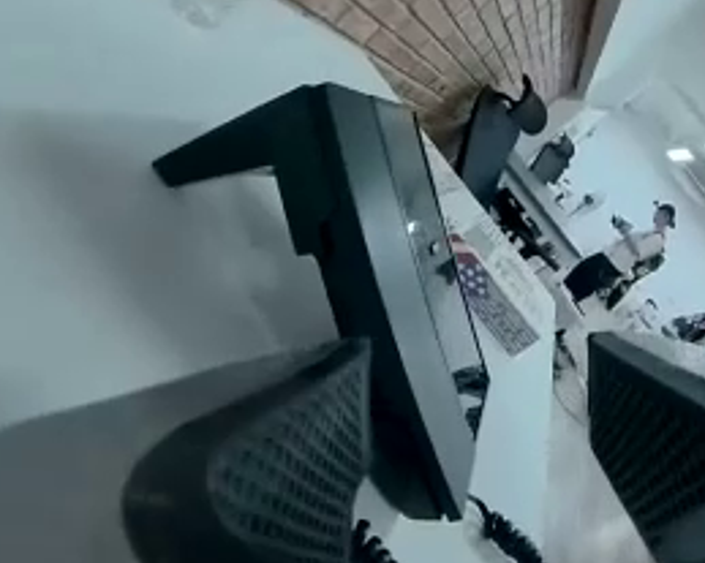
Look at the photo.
Q: Answer this for the image: the handset @ (387,289) closer to the camera than the spot at pixel (428,229)? Return JSON.
A: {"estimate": true}
Q: Answer this for the image: the spot at pixel (401,210) closer to the camera than the spot at pixel (357,227)? Return JSON.
A: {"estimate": false}
Q: Answer this for the image: the spot at pixel (635,493) closer to the camera than the spot at pixel (641,33)? Return JSON.
A: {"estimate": true}
Q: Answer this for the image: the spot at pixel (700,17) closer to the camera than the spot at pixel (417,161)? Return JSON.
A: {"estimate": false}
Q: Estimate the true distance between the spot at pixel (641,33) and the handset @ (387,289). Measure in centimeters. Return JSON.
A: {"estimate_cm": 240.3}
